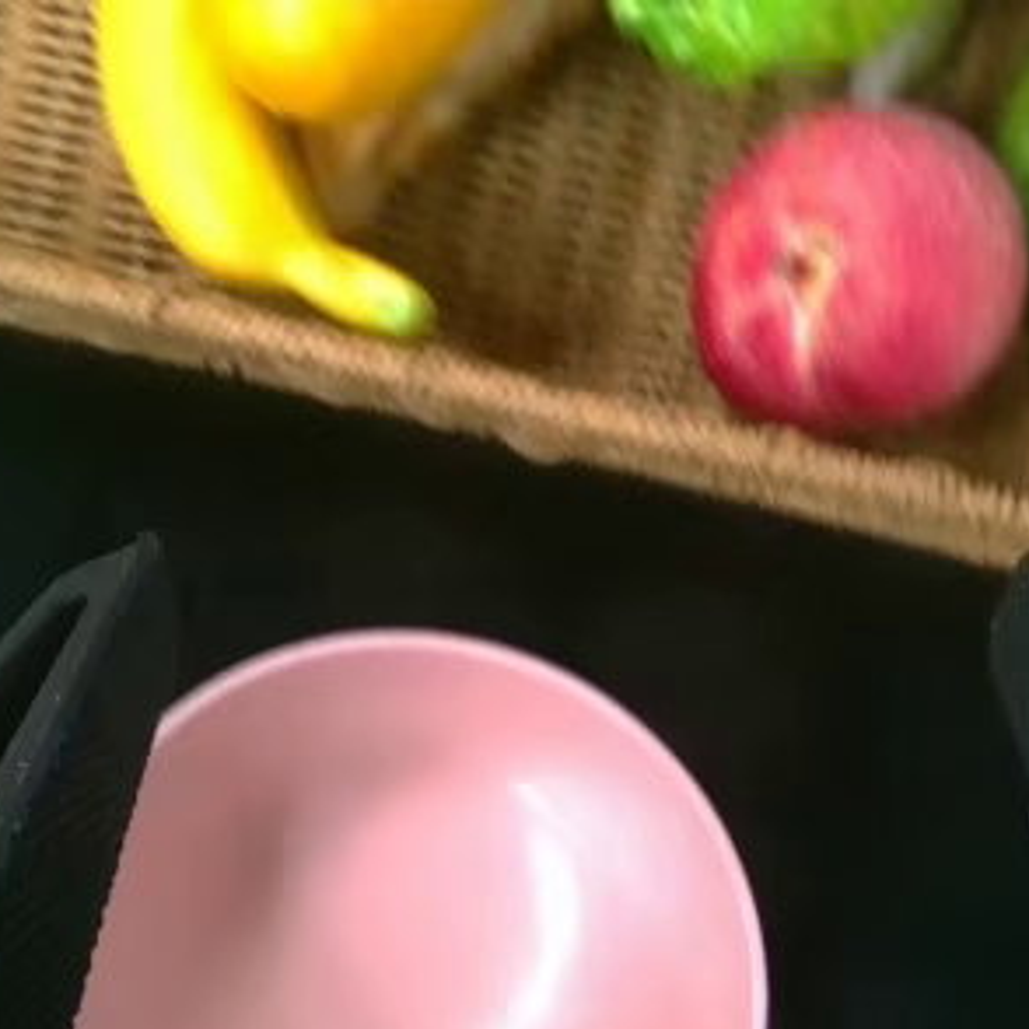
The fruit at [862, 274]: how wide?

6.6 centimeters

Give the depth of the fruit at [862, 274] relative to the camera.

22.3 centimeters

